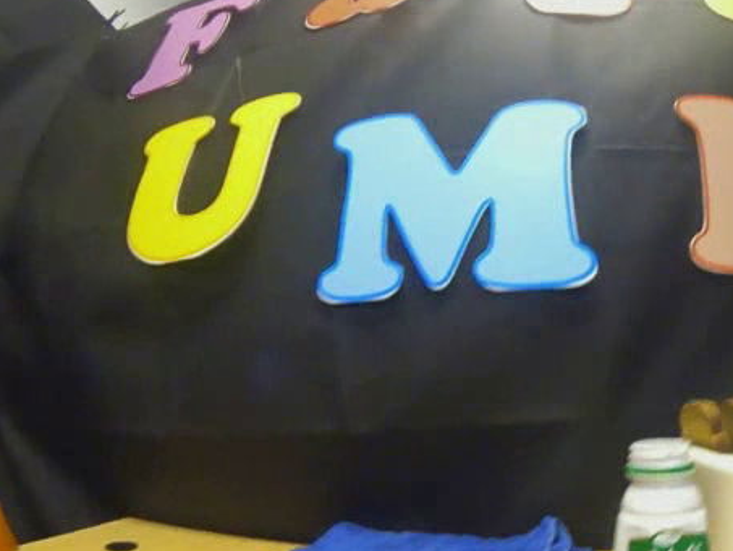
Report the depth value at the spot at pixel (526, 33). Give it in meters. Tell me briefly.
Around 0.716 m.
Give me the depth of the spot at pixel (180, 499). Give it in meters. Answer in a sentence.
Its depth is about 0.706 m.
Of the spot at pixel (259, 501) and the spot at pixel (492, 363), is the latter farther from the camera? Yes or no?
No.
For this image, determine the depth of the spot at pixel (567, 44). Give it in meters. Tell me briefly.
Looks like 0.684 m.
Tell me how far into the scene the spot at pixel (465, 36) sits, measured from the camera. Give it in meters. Tell me briefly.
0.750 m, roughly.
how far is it the spot at pixel (526, 33) to the spot at pixel (465, 36)
Give it in meters. Tell me briefly.
Just about 0.095 m.
